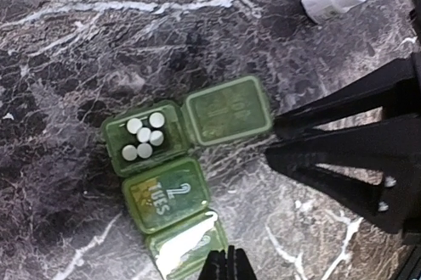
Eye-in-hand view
Would the gripper have to move left or right to meet the green pill box located at (160,186)? Tell me briefly.
Answer: Easy: left.
What is the depth value of the green pill box located at (160,186)? Answer in a sentence.
Answer: It's roughly 13.1 centimeters from the lens.
